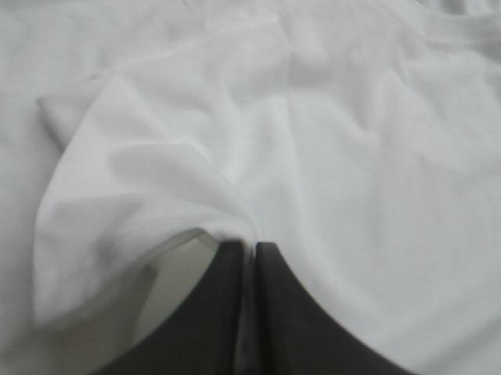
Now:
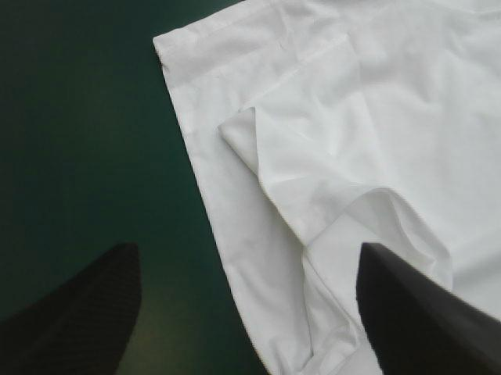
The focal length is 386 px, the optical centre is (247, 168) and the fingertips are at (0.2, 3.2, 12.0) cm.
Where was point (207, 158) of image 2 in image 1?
[10, 147]
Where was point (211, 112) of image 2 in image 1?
[41, 68]
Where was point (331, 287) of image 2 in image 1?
out of view
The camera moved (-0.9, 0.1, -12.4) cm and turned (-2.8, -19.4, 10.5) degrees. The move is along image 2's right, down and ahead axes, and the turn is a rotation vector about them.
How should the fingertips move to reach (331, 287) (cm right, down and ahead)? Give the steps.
Same point in image 1: out of view, so can't triangulate
Depth by eye ≈ 28.3 cm
Right of the camera = (x − centre x) × depth ÷ focal length = (331 − 247) × 28.3 ÷ 386 = 6.2 cm
Down from the camera = (y − centre y) × depth ÷ focal length = (287 − 168) × 28.3 ÷ 386 = 8.7 cm
Offset = (right, down, depth) − fingertips = (6.2, 8.7, 28.3) − (0.2, 3.2, 12.0) = (6.0, 5.5, 16.3) cm
Is that point where the fingertips would close? no
